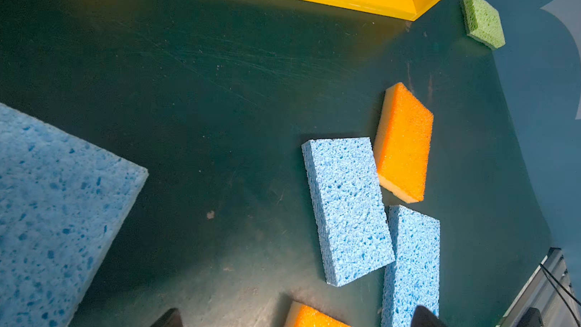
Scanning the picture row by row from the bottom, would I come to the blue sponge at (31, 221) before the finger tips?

no

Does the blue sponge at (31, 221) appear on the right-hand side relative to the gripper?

no

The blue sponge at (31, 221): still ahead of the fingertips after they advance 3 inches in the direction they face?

no

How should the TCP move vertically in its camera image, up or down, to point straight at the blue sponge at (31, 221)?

up

